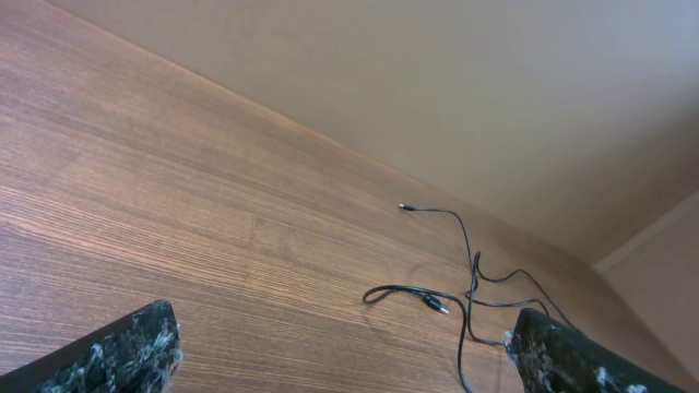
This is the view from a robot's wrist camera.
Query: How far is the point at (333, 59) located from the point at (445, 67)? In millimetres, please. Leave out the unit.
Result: 186
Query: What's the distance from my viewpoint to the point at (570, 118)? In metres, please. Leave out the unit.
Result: 0.678
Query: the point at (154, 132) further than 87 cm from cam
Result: no
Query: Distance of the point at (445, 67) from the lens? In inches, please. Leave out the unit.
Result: 23.2
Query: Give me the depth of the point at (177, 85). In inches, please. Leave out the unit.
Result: 19.2
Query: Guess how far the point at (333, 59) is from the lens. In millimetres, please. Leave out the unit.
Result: 561
